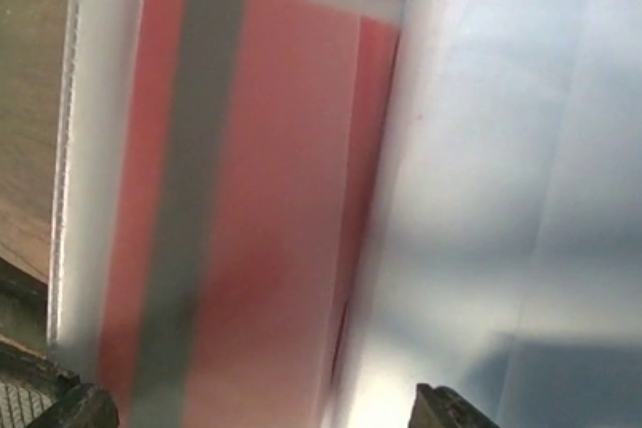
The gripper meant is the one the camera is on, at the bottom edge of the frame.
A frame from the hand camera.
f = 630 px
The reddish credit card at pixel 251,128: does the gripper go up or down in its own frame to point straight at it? Up
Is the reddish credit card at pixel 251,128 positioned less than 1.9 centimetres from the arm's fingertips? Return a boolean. False
